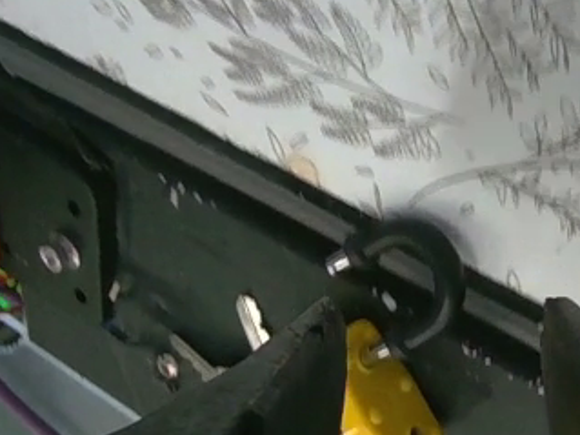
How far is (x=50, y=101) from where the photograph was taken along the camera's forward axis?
28.1 cm

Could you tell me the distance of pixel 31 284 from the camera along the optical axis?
32.5 cm

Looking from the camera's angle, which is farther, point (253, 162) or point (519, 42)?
point (253, 162)

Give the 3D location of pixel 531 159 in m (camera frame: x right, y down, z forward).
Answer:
(0.055, -0.013, 0.173)

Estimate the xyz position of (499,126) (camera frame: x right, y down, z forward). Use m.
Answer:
(0.048, -0.021, 0.175)

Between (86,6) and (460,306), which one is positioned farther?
(86,6)

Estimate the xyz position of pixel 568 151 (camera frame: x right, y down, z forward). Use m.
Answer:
(0.062, -0.015, 0.167)

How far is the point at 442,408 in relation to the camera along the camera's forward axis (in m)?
0.23

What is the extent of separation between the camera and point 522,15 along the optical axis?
16.0cm

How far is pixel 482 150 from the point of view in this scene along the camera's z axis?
18.0cm

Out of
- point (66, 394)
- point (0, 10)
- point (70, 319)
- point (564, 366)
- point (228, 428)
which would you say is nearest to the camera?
point (228, 428)

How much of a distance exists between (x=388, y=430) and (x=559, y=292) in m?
0.06

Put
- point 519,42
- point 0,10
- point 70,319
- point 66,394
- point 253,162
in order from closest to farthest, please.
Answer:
point 519,42, point 253,162, point 0,10, point 70,319, point 66,394

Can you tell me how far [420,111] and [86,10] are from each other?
0.11m

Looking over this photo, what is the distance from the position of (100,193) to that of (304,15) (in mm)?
109

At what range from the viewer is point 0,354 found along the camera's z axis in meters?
0.39

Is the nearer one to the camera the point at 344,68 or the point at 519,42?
the point at 519,42

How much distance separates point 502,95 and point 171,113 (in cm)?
11.1

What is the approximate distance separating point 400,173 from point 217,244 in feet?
0.26

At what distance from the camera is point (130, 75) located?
0.816ft

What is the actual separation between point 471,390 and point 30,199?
17.0 cm

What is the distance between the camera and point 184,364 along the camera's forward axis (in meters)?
0.29

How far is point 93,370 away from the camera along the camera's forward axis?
1.111 ft
